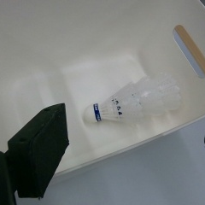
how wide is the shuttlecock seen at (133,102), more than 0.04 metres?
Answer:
Yep
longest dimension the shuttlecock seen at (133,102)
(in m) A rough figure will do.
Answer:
Roughly 0.15 metres at its longest.
